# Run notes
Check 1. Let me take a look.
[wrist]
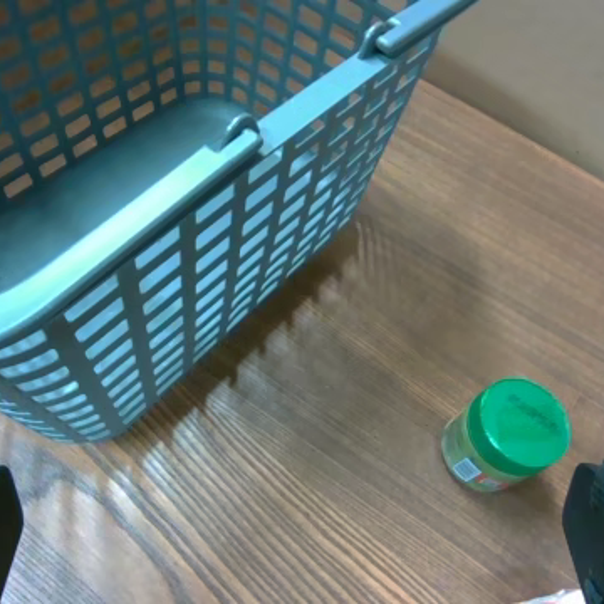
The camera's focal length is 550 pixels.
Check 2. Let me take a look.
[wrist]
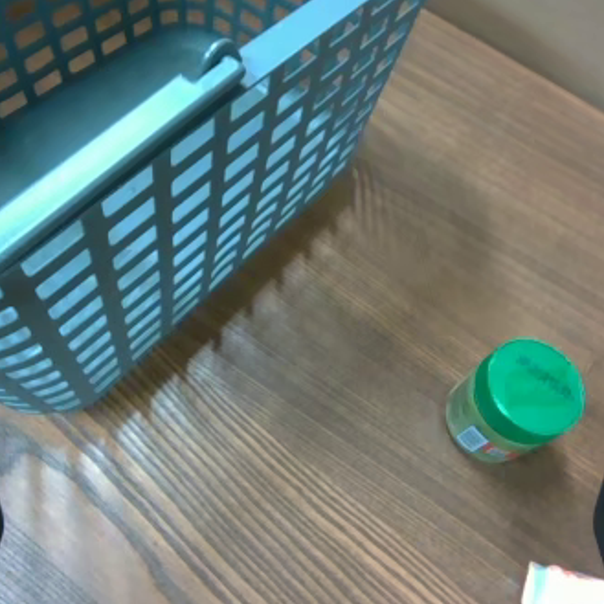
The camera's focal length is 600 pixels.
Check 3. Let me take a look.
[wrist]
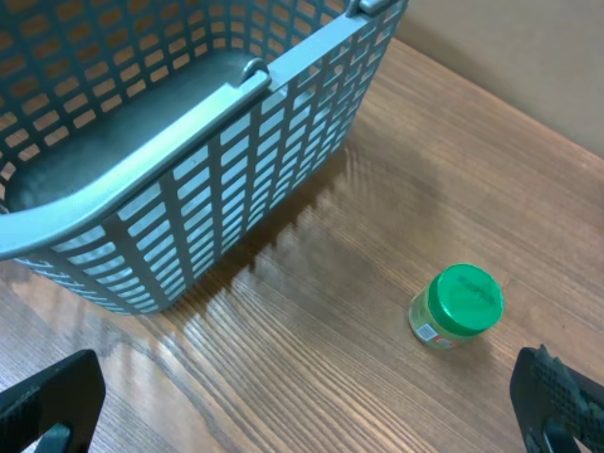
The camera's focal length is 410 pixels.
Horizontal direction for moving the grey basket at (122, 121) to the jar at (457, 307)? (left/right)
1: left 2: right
2
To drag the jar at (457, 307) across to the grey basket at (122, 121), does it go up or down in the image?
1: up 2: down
1
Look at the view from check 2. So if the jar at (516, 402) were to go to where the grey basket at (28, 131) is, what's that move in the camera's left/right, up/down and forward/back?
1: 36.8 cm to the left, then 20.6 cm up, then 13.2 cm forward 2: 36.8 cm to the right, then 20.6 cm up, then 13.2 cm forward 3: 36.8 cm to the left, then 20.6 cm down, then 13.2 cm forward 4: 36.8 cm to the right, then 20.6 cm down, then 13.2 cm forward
1
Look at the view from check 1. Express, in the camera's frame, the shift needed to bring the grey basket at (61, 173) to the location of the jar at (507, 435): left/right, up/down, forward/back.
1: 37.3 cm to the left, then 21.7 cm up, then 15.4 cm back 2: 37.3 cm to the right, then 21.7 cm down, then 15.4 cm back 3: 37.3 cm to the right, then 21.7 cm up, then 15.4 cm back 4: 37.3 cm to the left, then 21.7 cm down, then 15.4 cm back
2
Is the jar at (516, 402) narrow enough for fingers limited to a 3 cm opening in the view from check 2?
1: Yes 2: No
2
